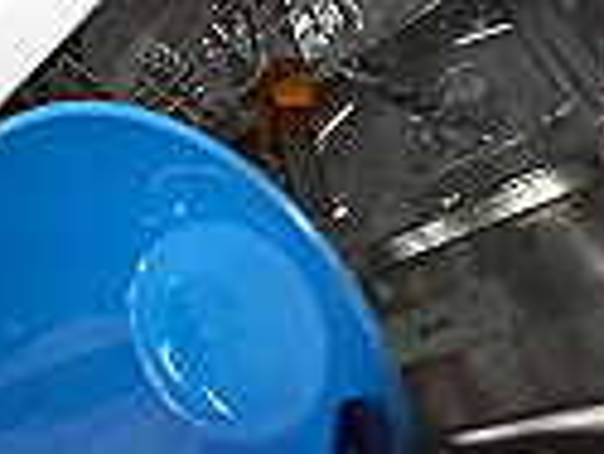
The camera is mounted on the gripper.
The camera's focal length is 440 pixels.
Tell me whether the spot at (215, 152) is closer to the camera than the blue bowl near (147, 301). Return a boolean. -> true
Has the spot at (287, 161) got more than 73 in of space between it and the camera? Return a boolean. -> false
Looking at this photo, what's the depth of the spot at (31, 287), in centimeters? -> 17.7 cm
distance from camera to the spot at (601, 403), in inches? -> 7.1 in
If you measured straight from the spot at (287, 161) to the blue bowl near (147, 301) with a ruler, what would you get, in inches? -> 33.1 in
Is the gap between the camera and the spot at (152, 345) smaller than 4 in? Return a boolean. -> false
